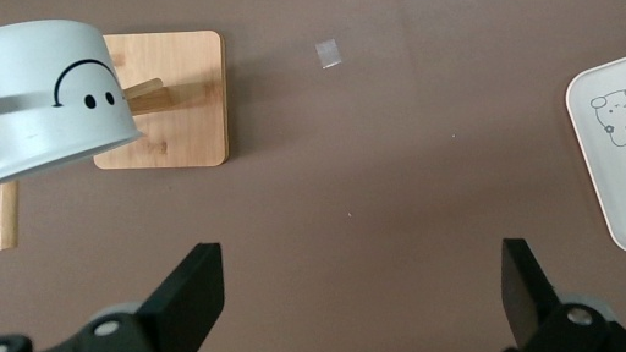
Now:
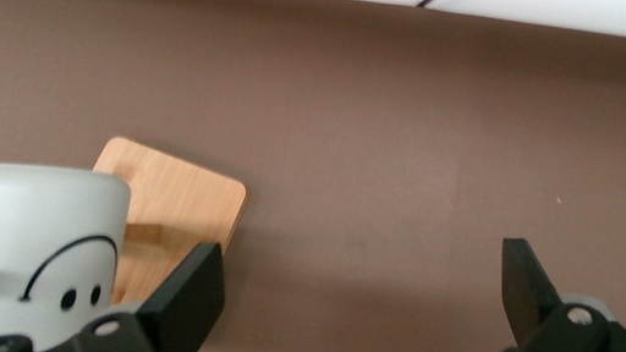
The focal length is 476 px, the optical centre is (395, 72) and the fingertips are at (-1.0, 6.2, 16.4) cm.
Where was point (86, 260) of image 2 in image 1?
[90, 77]
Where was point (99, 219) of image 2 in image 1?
[85, 50]
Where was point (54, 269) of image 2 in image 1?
[68, 84]
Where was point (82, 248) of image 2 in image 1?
[82, 68]
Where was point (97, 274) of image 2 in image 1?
[104, 86]
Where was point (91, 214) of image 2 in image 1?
[77, 46]
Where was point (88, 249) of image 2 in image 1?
[87, 69]
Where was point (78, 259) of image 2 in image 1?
[83, 76]
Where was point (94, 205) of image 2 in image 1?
[77, 40]
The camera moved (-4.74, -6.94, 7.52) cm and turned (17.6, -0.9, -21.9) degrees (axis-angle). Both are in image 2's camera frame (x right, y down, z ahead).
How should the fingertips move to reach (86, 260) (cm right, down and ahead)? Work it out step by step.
In image 1: (90, 77)
Lens distortion: small
With the camera's turn undone = (90, 77) rotated by (-17.6, 0.9, 21.9) degrees = (89, 107)
Parallax in y = 107 - 260 = -153 px
Pixels from centre = 107 - 72 = 35 px
Depth = (focal length × move down - pixels from centre × move ahead) / parallax = (476 × (-6.94) - 35 × 7.52) / (-153) = (-3303.44 - 263.2) / (-153) = -3566.64 / (-153) = 23.3 cm
Right of the camera ≈ -15.3 cm
Down from the camera ≈ 9.3 cm
Offset = (right, down, depth) - fingertips = (-15.3, 9.3, 23.3) - (-1.0, 6.2, 16.4) = (-14.3, 3.1, 6.9) cm
Between the fingers? no
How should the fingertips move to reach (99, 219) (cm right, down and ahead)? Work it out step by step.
In image 1: (85, 50)
Lens distortion: small
With the camera's turn undone = (85, 50) rotated by (-17.6, 0.9, 21.9) degrees = (99, 81)
Parallax in y = 81 - 219 = -138 px
Pixels from centre = 81 - 72 = 9 px
Depth = (focal length × move down - pixels from centre × move ahead) / parallax = (476 × (-6.94) - 9 × 7.52) / (-138) = (-3303.44 - 67.68) / (-138) = -3371.12 / (-138) = 24.4 cm
Right of the camera ≈ -15.4 cm
Down from the camera ≈ 7.6 cm
Offset = (right, down, depth) - fingertips = (-15.4, 7.6, 24.4) - (-1.0, 6.2, 16.4) = (-14.4, 1.4, 8.0) cm
Between the fingers? no
